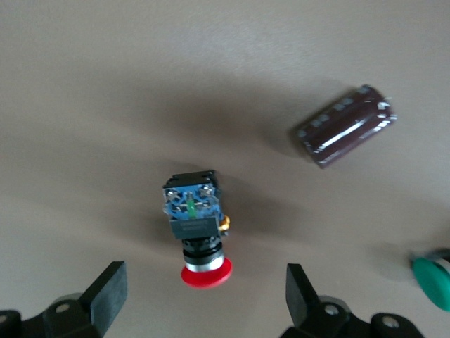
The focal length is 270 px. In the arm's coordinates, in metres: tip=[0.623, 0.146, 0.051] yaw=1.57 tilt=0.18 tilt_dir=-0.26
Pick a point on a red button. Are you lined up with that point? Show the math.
Red button: pixel (196, 224)
Spot straight below the gripper: (212, 243)
Gap right in the image ≈ -0.010 m
Gap up in the image ≈ 0.016 m
Image right, in the arm's axes = (cos(yaw), sin(yaw)) = (cos(1.57), sin(1.57)) = (0.001, 1.000)
Image up, in the arm's axes = (-sin(yaw), cos(yaw)) = (-1.000, 0.001)
Move = gap right · image right + gap up · image up = -0.010 · (0.001, 1.000) + 0.016 · (-1.000, 0.001) = (-0.016, -0.010) m
New position = tip + move = (0.623, 0.146) + (-0.016, -0.010) = (0.607, 0.136) m
Distance to move = √((-0.016)² + (-0.010)²) = 0.019 m
Lined up (within 0.02 m)? 0.019 < 0.02, so yes
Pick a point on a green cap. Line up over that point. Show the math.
Green cap: pixel (432, 280)
Spot straight below the gripper: (212, 243)
Gap right in the image ≈ 0.160 m
Gap up in the image ≈ -0.031 m
Image right, in the arm's axes = (cos(yaw), sin(yaw)) = (cos(1.57), sin(1.57)) = (0.001, 1.000)
Image up, in the arm's axes = (-sin(yaw), cos(yaw)) = (-1.000, 0.001)
Move = gap right · image right + gap up · image up = 0.160 · (0.001, 1.000) + (-0.031) · (-1.000, 0.001) = (0.031, 0.160) m
New position = tip + move = (0.623, 0.146) + (0.031, 0.160) = (0.654, 0.306) m
Distance to move = √(0.031² + 0.160²) = 0.163 m
Lined up already (within 0.02 m)? 0.163 ≥ 0.02, so no
